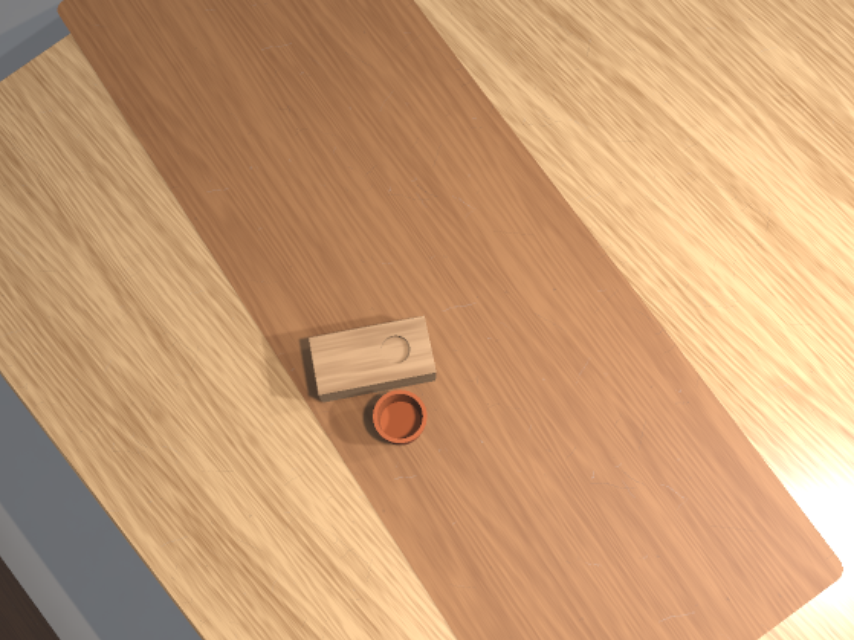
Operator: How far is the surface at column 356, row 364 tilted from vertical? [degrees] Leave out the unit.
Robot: 90
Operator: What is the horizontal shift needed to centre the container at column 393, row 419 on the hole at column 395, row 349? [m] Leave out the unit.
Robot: 0.04
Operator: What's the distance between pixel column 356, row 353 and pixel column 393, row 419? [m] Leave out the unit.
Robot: 0.05
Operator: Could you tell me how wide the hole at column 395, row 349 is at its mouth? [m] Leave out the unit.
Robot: 0.02
